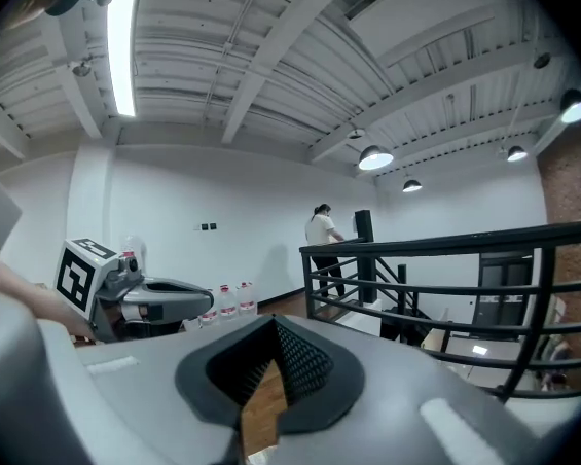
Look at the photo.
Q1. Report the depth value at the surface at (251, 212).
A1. 2402 millimetres.

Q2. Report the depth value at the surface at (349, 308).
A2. 951 millimetres.

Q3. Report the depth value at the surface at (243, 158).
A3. 2353 millimetres.

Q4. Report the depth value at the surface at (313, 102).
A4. 1931 millimetres.

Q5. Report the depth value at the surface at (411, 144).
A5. 2989 millimetres.

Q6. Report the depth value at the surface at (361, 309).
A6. 878 millimetres.

